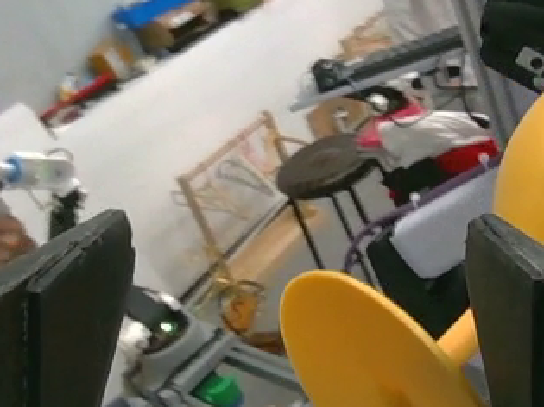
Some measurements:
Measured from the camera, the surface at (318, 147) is 2.1 m away.
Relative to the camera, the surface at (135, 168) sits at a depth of 2.6 m.
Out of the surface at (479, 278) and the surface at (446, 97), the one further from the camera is the surface at (446, 97).
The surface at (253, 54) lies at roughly 2.9 m from the camera.
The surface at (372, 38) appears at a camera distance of 3.4 m.
